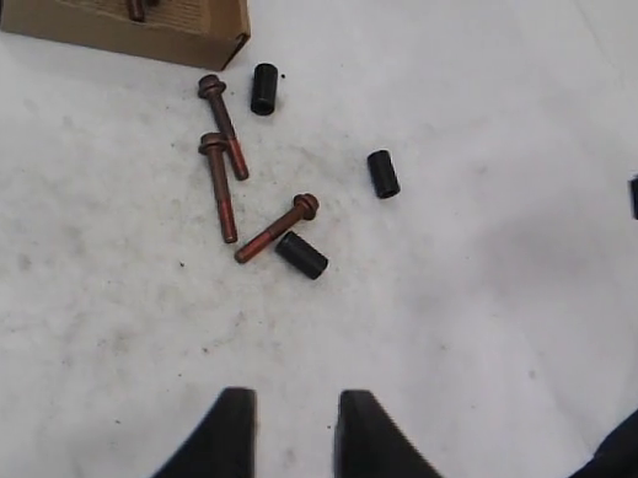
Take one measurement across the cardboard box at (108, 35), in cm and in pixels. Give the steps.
Physical size ≈ 13.7 cm
Endpoints: (27, 35), (248, 35)
Size in pixels = 248 - 27 = 221 px
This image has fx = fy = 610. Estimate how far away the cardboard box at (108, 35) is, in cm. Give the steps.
Depth = focal length · physical size / size in pixels = 610 · 13.7 / 221 = 37.8 cm
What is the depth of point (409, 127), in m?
0.514
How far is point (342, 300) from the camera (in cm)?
41.9
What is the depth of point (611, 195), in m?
0.619
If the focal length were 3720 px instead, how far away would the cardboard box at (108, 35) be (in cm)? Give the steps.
Depth = focal length · physical size / size in pixels = 3720 · 13.7 / 221 = 230.6 cm
